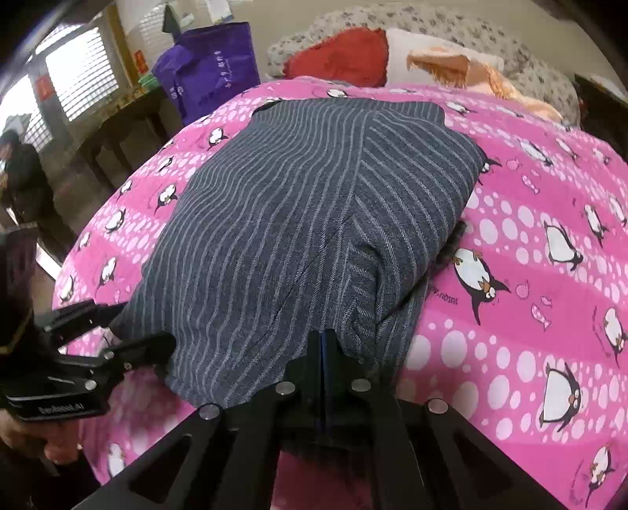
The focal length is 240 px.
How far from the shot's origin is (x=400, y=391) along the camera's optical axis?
0.122 m

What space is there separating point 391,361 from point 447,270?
0.265 feet

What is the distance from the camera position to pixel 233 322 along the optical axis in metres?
0.130

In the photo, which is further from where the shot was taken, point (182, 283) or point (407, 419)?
point (182, 283)

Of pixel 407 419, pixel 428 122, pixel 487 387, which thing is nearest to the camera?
pixel 407 419

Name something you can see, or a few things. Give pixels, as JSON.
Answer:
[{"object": "purple bag", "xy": [212, 71]}, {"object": "dark table", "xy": [130, 118]}, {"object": "person", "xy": [20, 177]}]

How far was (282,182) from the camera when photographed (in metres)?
0.159

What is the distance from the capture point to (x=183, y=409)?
0.131 meters

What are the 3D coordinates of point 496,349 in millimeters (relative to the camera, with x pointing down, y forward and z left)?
(47, 122, -119)

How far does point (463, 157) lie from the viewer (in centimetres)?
12.1

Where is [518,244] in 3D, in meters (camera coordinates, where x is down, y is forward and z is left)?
(-0.028, 0.151, -0.173)

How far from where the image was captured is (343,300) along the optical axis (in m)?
0.122

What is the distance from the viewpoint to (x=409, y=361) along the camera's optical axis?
13.1 centimetres

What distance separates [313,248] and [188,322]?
9.2 centimetres

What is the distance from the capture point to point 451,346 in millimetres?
130

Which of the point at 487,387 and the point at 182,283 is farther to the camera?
the point at 182,283

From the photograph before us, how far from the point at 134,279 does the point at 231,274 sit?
175 millimetres

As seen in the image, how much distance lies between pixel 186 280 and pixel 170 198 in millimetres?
217
